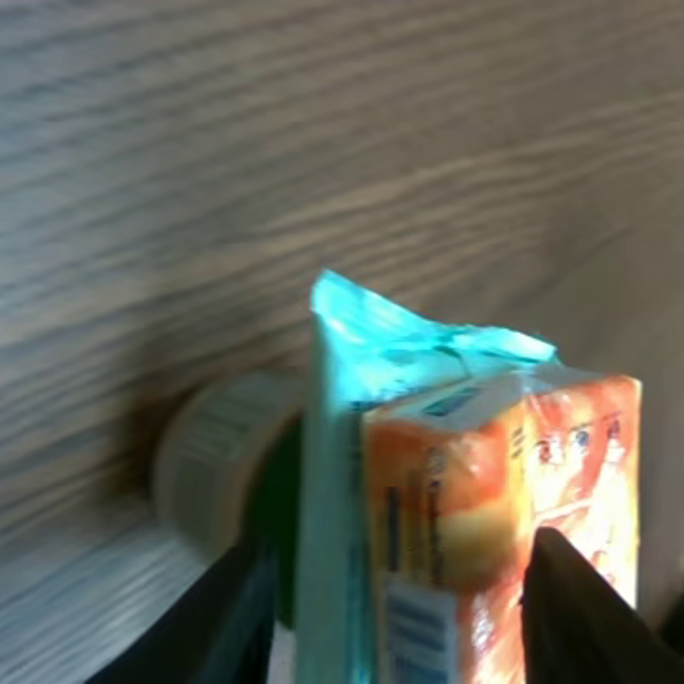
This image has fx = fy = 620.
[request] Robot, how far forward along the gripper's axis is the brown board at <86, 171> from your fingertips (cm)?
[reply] about 10.8 cm
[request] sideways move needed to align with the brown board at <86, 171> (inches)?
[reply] 3.4 in left
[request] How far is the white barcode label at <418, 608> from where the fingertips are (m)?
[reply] about 0.011 m
